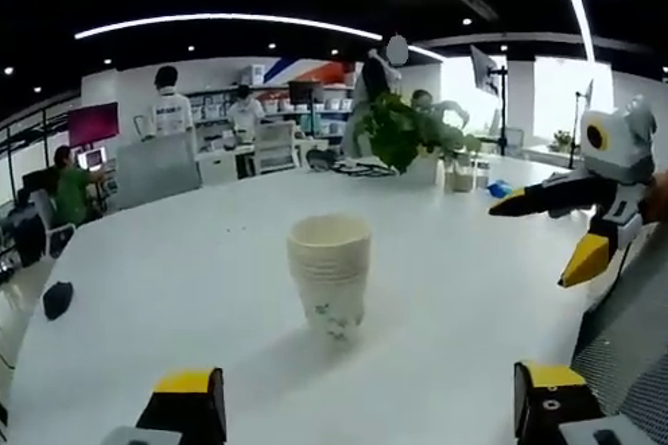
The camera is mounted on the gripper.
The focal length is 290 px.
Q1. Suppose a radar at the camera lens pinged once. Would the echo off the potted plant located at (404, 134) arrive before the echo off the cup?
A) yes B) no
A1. B)

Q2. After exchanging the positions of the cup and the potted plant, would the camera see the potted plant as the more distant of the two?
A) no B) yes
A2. A)

